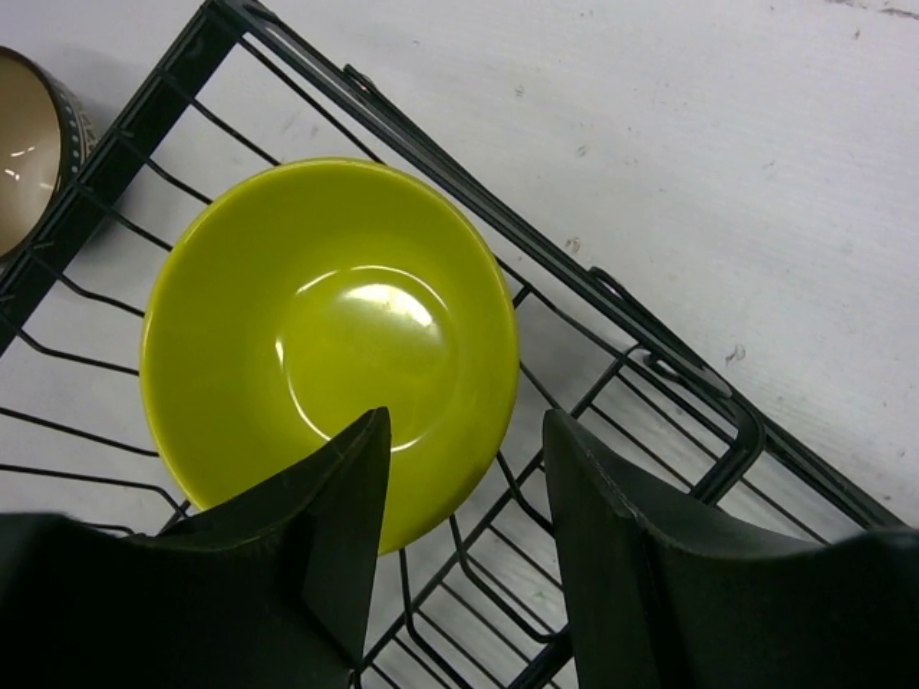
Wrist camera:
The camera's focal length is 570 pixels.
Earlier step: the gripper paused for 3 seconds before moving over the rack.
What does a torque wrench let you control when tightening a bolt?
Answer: The amount of torque applied
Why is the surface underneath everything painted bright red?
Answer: The surface isn't red; it is white or pale, with some small marks on it.
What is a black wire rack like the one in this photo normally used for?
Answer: It is normally used for holding dishes while they drain and dry.
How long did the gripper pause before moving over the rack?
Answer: 3 seconds
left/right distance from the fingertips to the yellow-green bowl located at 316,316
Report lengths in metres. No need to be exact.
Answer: left: 0.05 m
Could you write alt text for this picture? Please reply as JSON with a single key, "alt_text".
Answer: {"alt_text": "A shiny yellow-green bowl resting on a black wire rack, seen from above between two dark gripper fingers."}
